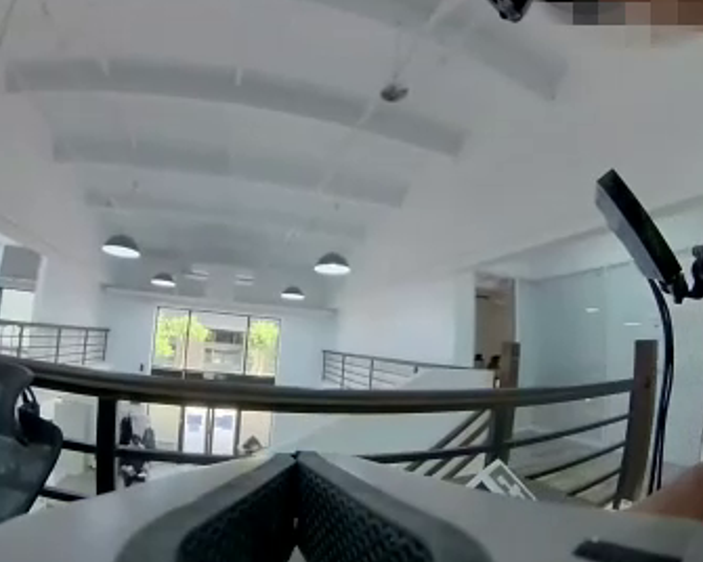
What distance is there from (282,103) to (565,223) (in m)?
3.132

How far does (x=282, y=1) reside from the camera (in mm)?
1972

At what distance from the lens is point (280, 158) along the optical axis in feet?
14.718

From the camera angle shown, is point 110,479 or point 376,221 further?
point 376,221

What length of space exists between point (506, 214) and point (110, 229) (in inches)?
282.21

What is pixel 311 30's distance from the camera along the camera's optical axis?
2.440 meters

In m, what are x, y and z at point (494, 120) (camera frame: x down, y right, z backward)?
(-1.904, 1.739, -3.526)

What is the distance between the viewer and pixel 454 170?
4182mm

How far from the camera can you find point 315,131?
3.853m

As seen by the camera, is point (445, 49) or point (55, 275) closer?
point (445, 49)

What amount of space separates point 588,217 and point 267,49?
10.775 feet

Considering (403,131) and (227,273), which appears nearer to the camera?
(403,131)

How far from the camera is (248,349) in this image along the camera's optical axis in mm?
6954

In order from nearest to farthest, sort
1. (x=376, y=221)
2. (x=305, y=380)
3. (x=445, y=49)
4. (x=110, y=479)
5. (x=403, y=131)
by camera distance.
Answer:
(x=110, y=479)
(x=445, y=49)
(x=403, y=131)
(x=376, y=221)
(x=305, y=380)

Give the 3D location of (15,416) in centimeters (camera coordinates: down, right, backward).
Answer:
(30.7, -74.7, -43.9)

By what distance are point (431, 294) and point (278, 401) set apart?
4.264m

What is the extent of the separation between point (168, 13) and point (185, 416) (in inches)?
348.28

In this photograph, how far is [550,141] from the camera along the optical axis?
111.99 inches

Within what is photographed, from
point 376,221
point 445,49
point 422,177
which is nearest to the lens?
point 445,49

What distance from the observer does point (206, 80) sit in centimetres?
295.4

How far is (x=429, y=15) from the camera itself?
2183 mm

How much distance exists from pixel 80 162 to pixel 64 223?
3.786ft

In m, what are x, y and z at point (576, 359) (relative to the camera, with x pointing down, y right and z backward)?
(1.111, 3.352, -4.256)
